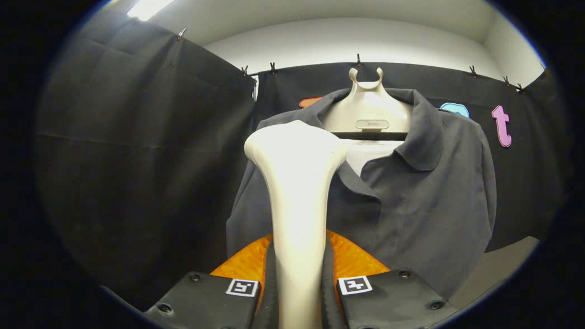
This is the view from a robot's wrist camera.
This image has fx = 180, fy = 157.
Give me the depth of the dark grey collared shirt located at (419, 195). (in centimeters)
20.6 cm
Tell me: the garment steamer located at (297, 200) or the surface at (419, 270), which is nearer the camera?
The garment steamer located at (297, 200)
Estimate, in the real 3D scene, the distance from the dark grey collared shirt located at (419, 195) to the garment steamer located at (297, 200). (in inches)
7.4 in
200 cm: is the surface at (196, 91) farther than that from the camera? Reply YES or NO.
NO
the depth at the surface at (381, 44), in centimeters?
103.8 cm
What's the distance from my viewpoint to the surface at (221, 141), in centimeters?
95.3 cm
